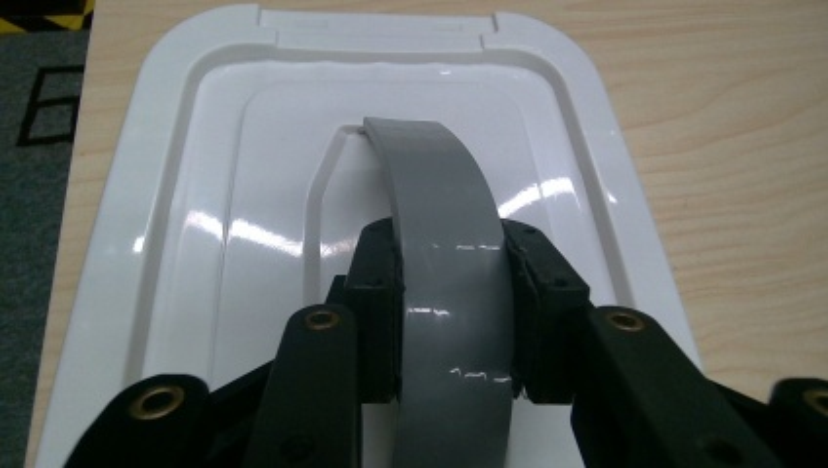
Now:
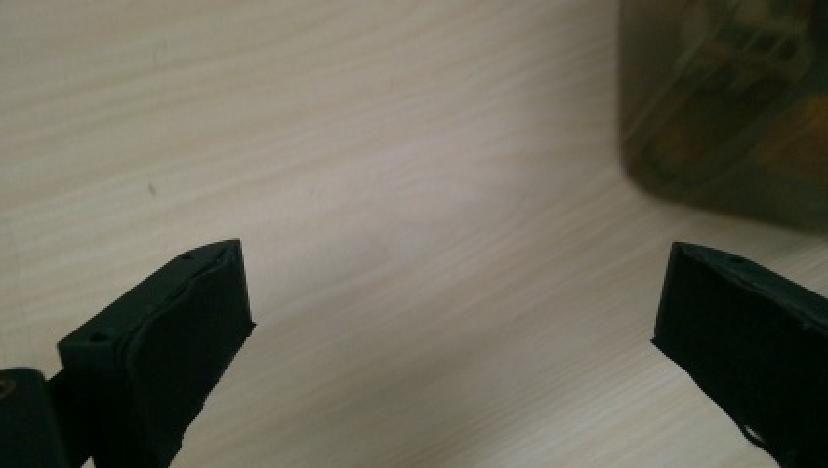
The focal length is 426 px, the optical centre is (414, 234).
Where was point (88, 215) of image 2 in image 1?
[283, 294]
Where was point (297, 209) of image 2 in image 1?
hidden
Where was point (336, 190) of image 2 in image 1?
hidden
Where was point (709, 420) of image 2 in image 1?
out of view
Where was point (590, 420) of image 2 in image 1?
out of view
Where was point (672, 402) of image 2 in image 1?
out of view
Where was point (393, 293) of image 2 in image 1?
out of view
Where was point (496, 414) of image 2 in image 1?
out of view
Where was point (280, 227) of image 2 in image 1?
hidden
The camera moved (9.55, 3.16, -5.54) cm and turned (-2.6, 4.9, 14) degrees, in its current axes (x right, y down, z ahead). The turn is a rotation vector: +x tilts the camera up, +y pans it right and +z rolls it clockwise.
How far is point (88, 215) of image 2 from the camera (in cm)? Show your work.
Same point in image 1: (283, 294)
Lens distortion: small
With the camera's turn undone = (283, 294) rotated by (2.6, -4.9, -14) degrees = (260, 311)
Disparity in x = 260 - 88 = 172 px
Pixels from centre = 260 - 414 = -154 px
Depth = (focal length * move right - pixels from centre * move ahead) / disparity = (426 * 9.55 - (-154) * (-5.54)) / 172 = (4068.3 - 853.16) / 172 = 3215.14 / 172 = 18.7 cm
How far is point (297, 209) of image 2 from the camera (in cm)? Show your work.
Same point in image 1: hidden, so can't triangulate
Depth ≈ 19.0 cm
